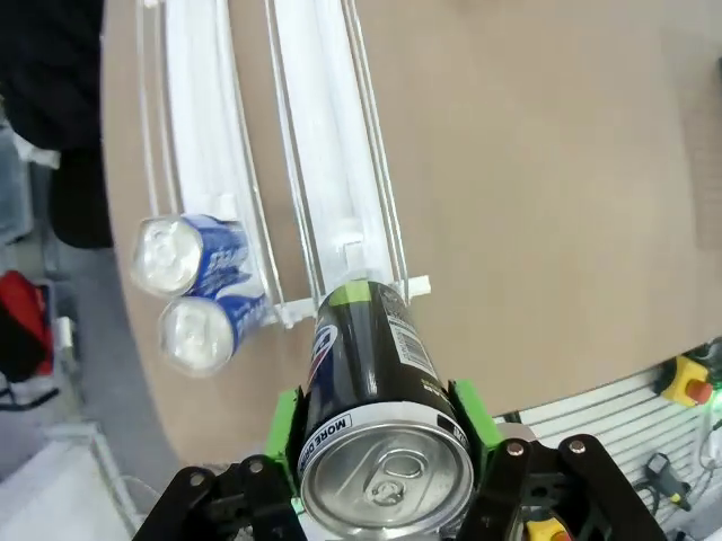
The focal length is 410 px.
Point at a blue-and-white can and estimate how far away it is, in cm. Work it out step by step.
Location: (204, 331)
Edge pixels: (205, 298), (227, 361)
Apparent size = √((227 − 205)² + (361 − 298)²) = 67 px
Actual size ≈ 4.2 cm
Depth = focal length × actual size / apparent size = 410 × 4.2 / 67 = 25.7 cm
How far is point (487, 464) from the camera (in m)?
0.104
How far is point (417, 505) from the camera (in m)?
0.118
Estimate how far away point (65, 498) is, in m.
1.042
